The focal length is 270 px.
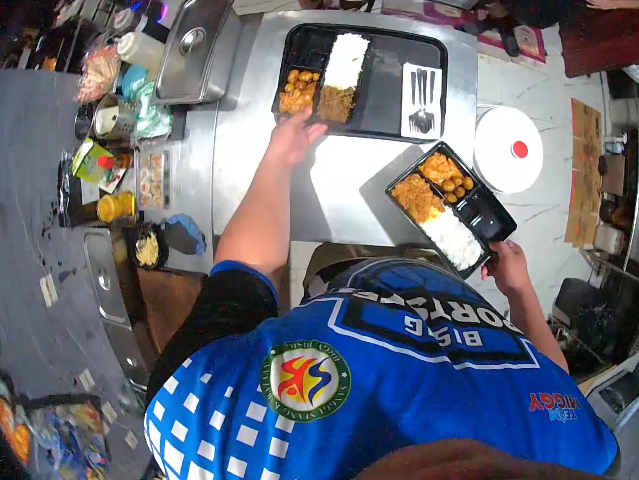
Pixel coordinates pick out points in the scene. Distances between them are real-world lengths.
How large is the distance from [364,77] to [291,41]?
21.2 centimetres

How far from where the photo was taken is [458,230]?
1.705ft

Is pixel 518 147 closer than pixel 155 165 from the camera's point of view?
Yes

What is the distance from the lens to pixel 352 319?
0.820 feet

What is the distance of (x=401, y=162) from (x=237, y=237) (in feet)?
1.447

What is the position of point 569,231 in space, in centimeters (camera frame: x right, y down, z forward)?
(170.3, -6.3, 124.4)

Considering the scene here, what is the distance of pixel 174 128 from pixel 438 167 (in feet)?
2.347

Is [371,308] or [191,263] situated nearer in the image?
[371,308]

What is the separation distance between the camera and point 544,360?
0.195 m

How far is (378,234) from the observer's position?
72.4cm

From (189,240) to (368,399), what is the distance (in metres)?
0.696

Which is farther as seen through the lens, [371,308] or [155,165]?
[155,165]

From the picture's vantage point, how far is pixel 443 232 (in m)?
0.528

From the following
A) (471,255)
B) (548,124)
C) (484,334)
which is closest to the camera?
(484,334)

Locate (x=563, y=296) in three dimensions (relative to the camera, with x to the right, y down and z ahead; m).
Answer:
(1.850, 0.452, 1.385)

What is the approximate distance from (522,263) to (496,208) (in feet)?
0.457

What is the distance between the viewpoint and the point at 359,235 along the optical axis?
72.3cm

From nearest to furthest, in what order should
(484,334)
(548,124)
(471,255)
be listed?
(484,334)
(471,255)
(548,124)

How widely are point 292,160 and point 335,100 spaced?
0.172 m

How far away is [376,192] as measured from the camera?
655 millimetres

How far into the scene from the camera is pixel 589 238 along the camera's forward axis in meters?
1.226

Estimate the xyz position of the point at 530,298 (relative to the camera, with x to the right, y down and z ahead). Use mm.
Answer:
(406, 118, 394)

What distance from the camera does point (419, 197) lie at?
0.545 metres
